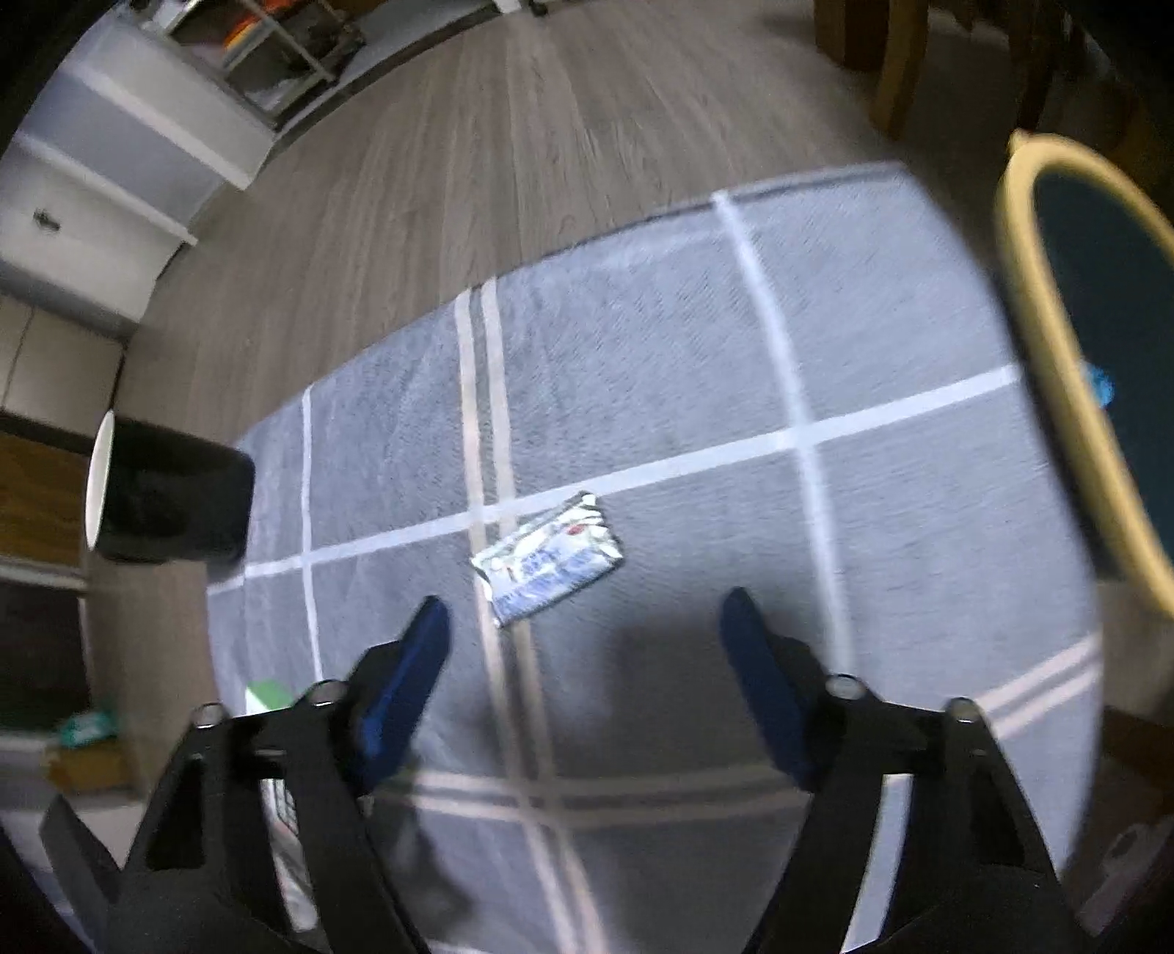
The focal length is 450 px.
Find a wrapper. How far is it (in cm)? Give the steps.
Position in the image: (547, 558)
Endpoints: (526, 519), (566, 599)
Span in pixels = √((566 - 526)² + (599 - 519)²) = 89 px
Real span ≈ 3.4 cm
Depth = focal length × real span / span in pixels = 450 × 3.4 / 89 = 17.2 cm
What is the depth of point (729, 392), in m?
0.16
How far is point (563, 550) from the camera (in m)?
0.16
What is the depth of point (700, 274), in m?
0.17
